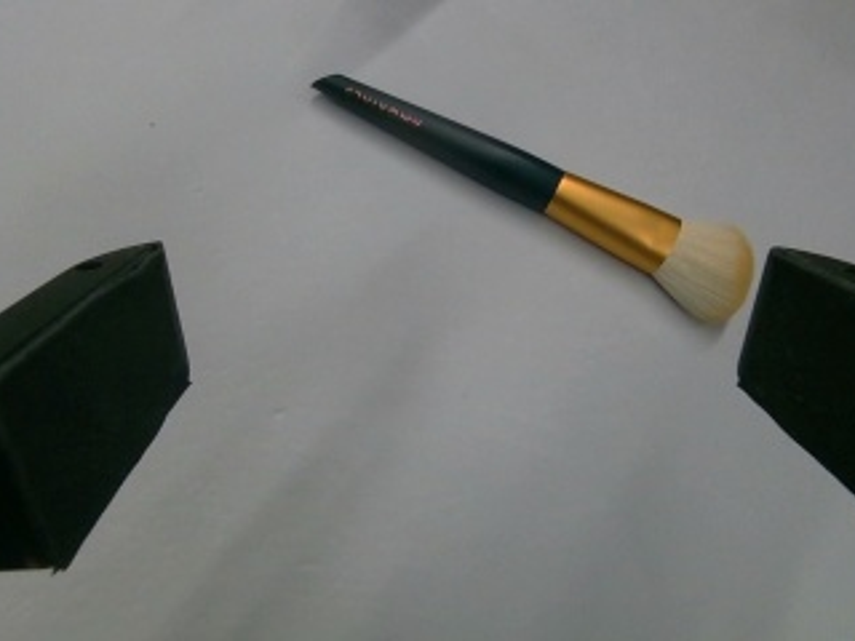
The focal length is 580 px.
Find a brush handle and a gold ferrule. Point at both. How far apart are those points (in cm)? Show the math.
Brush handle: at (490, 161), depth ≈ 21.1 cm
Gold ferrule: at (615, 220), depth ≈ 20.8 cm
Gap across the image ≈ 5.0 cm
Depth gap = 21.1 − 20.8 = 0.3 cm
Straight-line distance = √(gap across the image² + depth gap²) = √(5.0² + 0.3²) = 5.0 cm
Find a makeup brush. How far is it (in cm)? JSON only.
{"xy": [690, 252], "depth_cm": 20.3}
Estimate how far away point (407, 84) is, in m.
0.23
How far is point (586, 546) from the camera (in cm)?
17.7
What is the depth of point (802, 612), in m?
0.18
